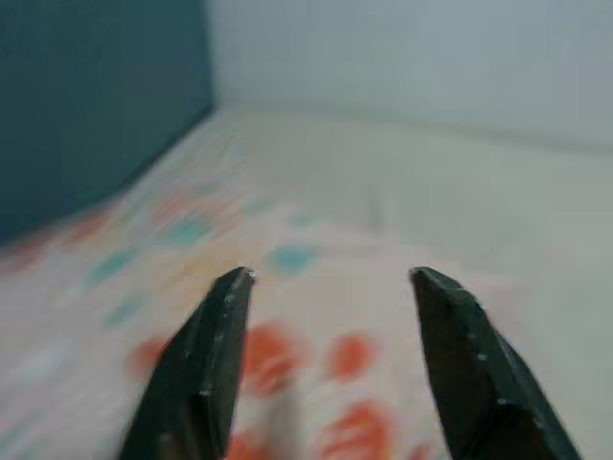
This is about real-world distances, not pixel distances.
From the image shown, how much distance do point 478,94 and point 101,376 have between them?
0.837m

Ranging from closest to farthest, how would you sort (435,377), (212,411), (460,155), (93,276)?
(212,411), (435,377), (93,276), (460,155)

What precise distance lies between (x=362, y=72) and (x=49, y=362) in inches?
29.34

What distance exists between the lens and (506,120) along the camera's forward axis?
0.849 metres

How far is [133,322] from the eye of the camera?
376 millimetres

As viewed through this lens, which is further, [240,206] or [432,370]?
[240,206]

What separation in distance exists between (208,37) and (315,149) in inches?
13.13

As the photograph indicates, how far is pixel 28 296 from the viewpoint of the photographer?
40.0cm

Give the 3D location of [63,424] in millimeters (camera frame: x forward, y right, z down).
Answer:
(295, -183, 144)

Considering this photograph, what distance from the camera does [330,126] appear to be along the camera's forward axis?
0.853 meters

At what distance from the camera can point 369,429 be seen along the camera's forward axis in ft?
0.882

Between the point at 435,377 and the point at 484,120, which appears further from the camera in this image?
the point at 484,120

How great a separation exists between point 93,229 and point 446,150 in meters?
0.658

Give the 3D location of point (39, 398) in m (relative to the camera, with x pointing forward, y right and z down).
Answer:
(0.312, -0.212, 0.131)

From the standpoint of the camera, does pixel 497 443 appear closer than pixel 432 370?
Yes

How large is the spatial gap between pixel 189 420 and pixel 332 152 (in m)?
0.722

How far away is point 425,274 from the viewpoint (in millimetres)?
104

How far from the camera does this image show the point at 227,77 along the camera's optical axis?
0.883m

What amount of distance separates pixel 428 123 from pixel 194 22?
20.53 inches

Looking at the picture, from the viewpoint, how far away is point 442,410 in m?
0.091

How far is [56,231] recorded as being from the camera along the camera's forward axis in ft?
1.618

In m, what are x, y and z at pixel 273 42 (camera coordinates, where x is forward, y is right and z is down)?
(0.835, -0.076, -0.399)

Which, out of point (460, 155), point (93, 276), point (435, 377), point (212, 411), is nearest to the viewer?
point (212, 411)
